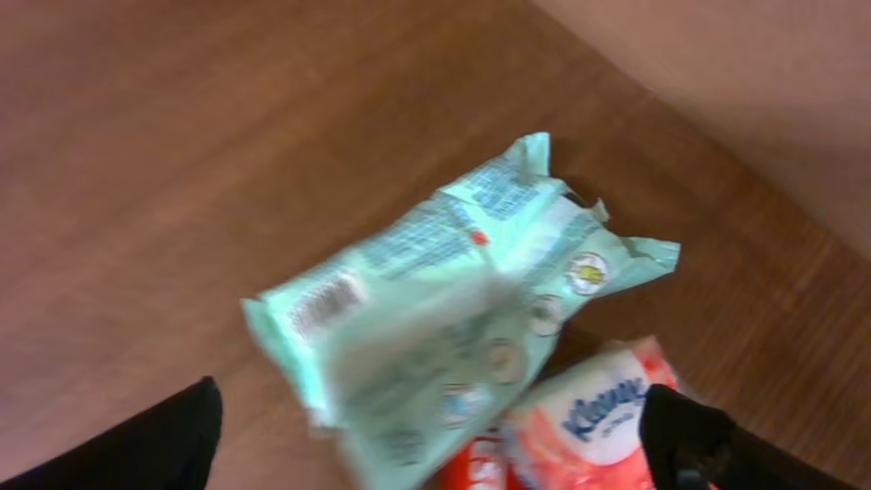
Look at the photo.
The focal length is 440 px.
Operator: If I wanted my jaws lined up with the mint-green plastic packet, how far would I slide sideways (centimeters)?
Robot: 0.8 centimetres left.
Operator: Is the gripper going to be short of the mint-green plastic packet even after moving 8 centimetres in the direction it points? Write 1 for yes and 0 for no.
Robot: 0
